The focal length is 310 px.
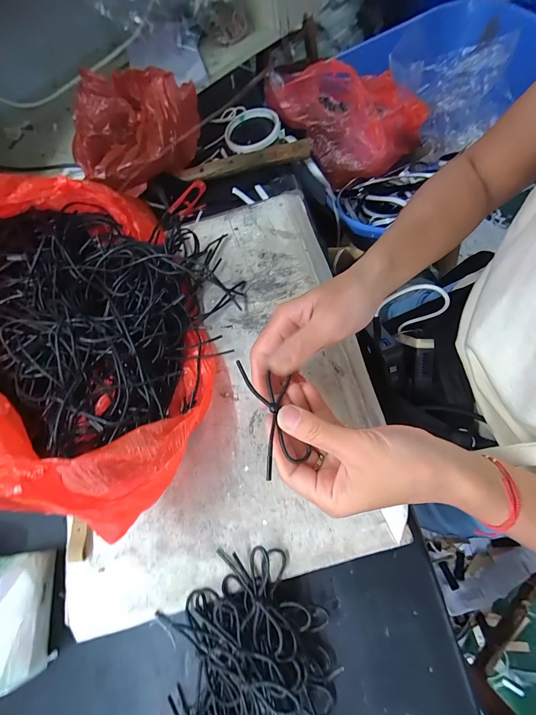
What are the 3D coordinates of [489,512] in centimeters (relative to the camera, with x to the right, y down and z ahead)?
(13.8, 9.7, 19.4)

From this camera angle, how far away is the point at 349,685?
24.0 cm

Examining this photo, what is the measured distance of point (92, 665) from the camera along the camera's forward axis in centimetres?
27.2

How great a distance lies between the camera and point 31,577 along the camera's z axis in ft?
0.878

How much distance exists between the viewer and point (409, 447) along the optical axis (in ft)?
0.627

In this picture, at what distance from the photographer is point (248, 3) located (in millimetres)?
515

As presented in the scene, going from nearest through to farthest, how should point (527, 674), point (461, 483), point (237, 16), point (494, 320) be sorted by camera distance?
1. point (461, 483)
2. point (494, 320)
3. point (237, 16)
4. point (527, 674)

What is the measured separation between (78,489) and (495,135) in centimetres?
46.3

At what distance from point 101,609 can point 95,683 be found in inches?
2.78

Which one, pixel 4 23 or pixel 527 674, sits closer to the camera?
pixel 4 23

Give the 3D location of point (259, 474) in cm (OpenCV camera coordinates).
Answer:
(-0.8, 10.6, 28.2)

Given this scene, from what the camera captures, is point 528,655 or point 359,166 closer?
point 359,166

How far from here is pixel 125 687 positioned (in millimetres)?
263

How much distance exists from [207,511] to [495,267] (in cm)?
32.8

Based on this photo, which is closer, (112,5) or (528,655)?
(112,5)

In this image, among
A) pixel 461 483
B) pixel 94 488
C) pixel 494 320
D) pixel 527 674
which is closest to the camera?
pixel 461 483

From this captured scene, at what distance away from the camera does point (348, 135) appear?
567 mm

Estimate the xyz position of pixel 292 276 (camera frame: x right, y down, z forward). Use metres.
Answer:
(0.028, -0.091, 0.353)

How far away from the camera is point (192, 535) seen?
27.1 centimetres

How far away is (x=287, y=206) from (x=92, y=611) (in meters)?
0.456

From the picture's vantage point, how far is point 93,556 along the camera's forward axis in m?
0.274

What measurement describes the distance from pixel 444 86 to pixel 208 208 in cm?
60.4

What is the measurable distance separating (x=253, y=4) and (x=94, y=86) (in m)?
0.302
